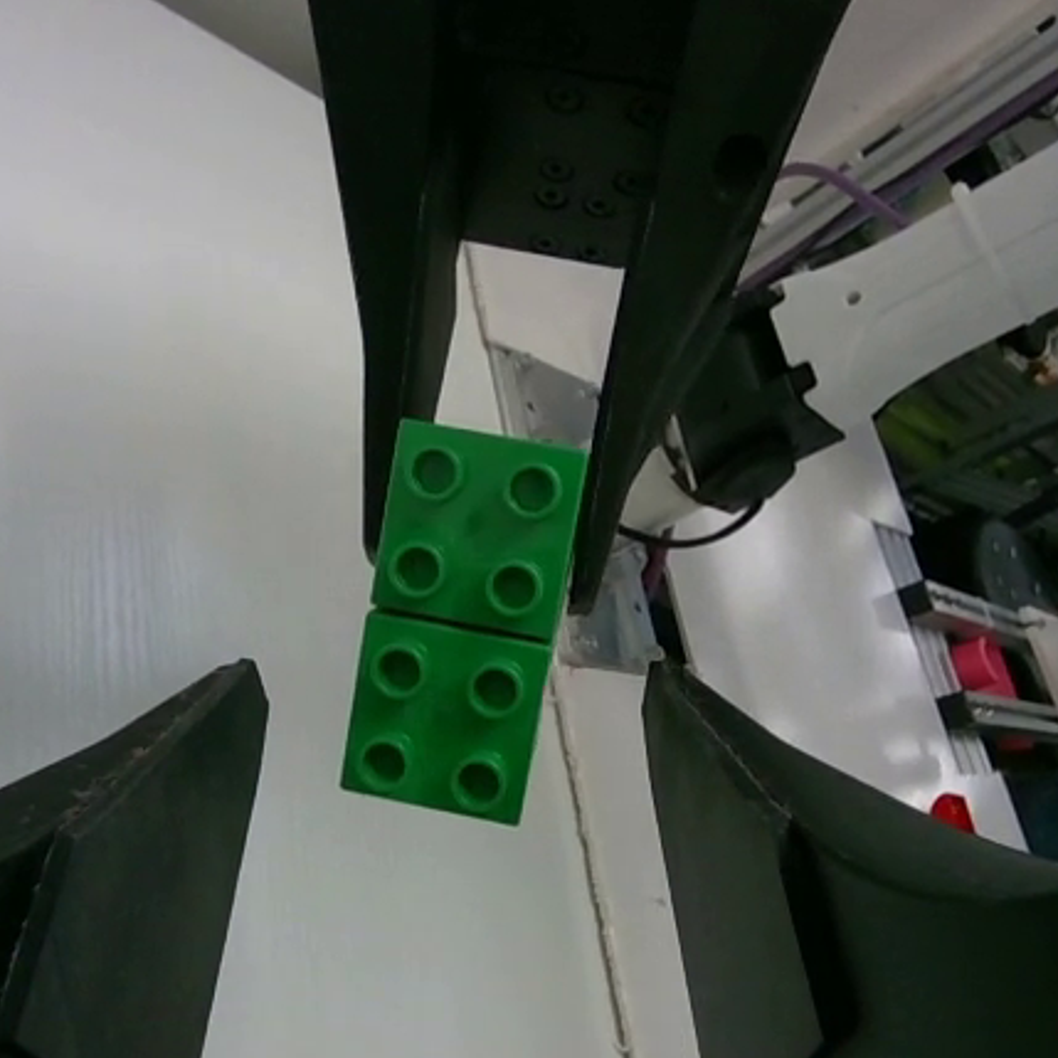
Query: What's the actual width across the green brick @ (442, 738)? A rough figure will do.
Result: 0.03 m.
